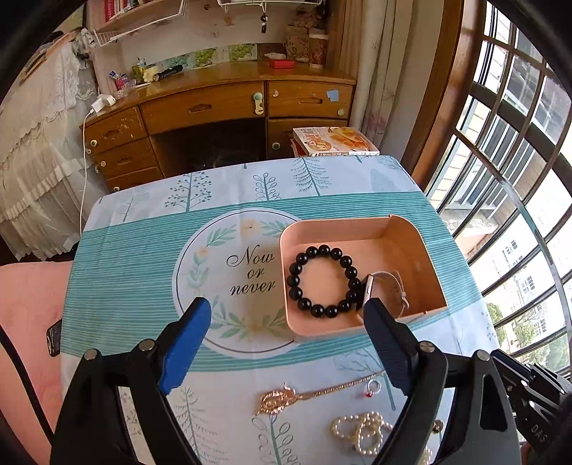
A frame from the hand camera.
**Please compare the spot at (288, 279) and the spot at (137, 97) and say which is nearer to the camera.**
The spot at (288, 279) is the nearer one.

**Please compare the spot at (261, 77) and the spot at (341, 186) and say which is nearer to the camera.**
The spot at (341, 186) is the nearer one.

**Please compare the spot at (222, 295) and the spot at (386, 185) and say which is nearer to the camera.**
The spot at (222, 295) is the nearer one.

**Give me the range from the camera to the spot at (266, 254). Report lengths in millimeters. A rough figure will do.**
280 mm from the camera.

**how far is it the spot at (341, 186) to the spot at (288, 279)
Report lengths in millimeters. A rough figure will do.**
200 mm or so.

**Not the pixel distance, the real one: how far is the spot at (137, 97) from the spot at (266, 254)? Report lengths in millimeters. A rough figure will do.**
It comes to 906 mm.

